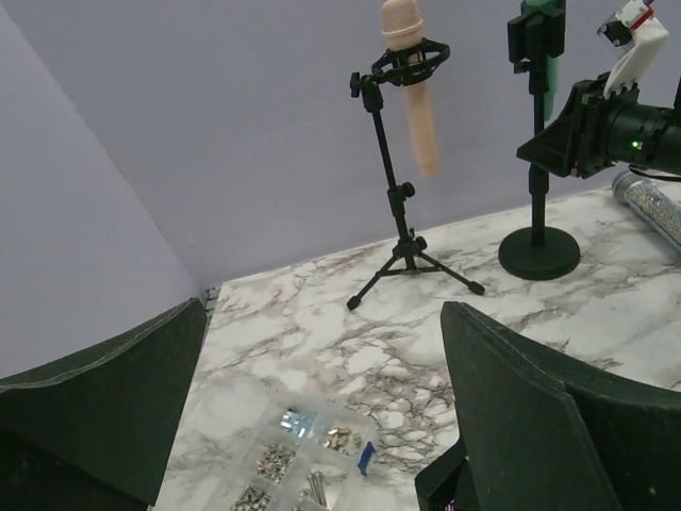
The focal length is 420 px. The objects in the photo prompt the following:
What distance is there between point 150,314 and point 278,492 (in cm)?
34.7

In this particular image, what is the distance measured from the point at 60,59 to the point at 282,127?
12.26 inches

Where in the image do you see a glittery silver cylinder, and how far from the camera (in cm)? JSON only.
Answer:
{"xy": [651, 208], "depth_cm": 57.3}

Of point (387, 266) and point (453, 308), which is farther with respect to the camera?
point (387, 266)

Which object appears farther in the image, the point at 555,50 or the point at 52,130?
the point at 52,130

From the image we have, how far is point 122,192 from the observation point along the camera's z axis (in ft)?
2.148

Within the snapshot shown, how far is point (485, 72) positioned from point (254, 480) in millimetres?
608

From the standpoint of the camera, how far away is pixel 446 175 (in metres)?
0.687

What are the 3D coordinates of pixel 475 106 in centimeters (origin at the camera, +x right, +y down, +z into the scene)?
(19.7, -23.0, 62.0)

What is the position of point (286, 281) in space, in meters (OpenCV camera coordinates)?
(-0.100, 0.037, 0.741)

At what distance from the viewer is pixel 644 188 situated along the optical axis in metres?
0.598

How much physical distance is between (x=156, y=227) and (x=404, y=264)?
0.432 meters

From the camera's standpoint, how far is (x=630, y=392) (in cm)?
6.7

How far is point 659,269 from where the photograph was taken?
0.532 m

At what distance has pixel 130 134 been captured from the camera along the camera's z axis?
0.631 m

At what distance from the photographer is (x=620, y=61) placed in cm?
38.4

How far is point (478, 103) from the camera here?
617mm
